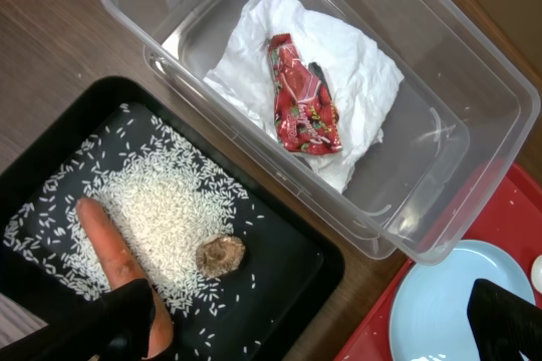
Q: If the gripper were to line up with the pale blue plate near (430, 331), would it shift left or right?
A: right
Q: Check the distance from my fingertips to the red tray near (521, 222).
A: around 15.5 inches
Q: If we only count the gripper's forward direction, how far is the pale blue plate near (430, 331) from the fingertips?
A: around 7.0 inches
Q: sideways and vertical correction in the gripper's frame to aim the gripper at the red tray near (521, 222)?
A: 10.0 inches right, 5.8 inches down
